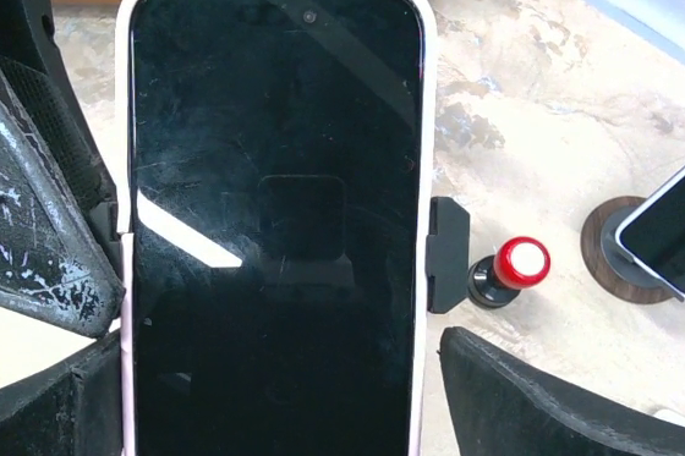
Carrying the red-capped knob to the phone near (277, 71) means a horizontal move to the left in the frame.
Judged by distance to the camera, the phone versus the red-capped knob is closer.
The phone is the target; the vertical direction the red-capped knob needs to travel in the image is up.
